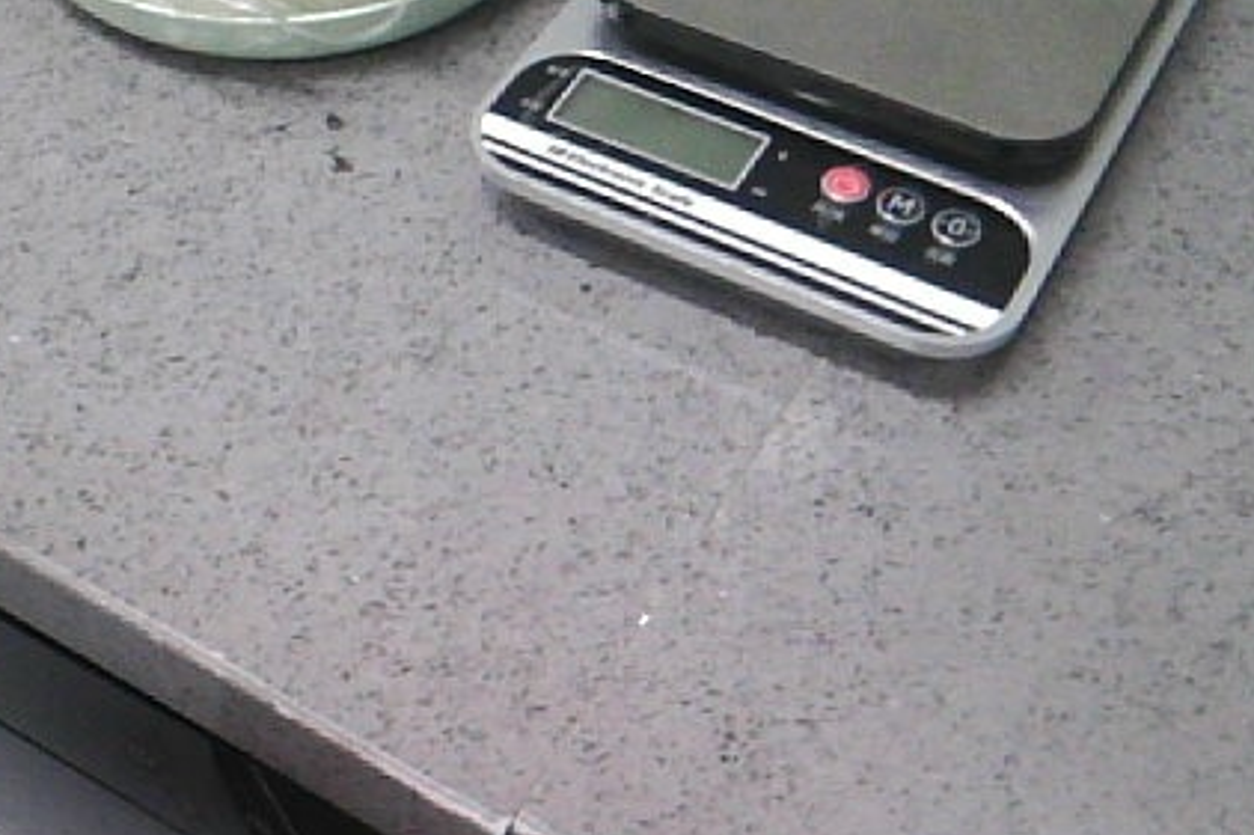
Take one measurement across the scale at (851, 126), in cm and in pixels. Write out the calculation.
Real size: about 16.0 cm
Opposite edges: (476, 154), (1115, 154)
Size in pixels = 1115 - 476 = 639 px
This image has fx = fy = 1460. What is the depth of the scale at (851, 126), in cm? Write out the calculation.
Depth = focal length * real size / size in pixels = 1460 * 16.0 / 639 = 36.6 cm
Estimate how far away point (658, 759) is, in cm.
31.0
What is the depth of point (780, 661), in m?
0.322
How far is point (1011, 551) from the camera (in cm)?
33.5
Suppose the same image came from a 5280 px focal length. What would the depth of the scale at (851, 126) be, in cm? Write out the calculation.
Depth = focal length * real size / size in pixels = 5280 * 16.0 / 639 = 132.2 cm
